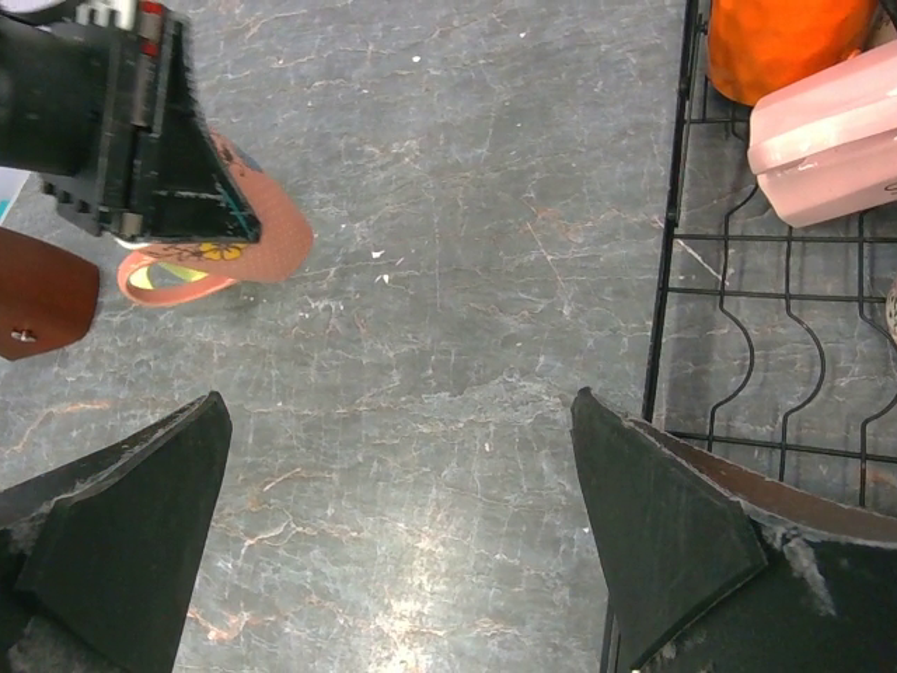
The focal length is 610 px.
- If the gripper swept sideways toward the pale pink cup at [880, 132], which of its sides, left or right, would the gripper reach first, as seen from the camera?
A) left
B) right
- A)
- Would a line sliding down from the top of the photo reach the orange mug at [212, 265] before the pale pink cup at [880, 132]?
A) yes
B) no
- B)
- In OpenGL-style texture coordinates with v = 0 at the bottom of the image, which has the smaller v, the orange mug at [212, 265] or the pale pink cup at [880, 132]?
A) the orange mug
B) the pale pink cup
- A)
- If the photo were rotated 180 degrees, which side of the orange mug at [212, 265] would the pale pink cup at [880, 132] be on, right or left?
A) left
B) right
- A)
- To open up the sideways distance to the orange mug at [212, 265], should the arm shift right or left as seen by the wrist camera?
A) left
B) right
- B)
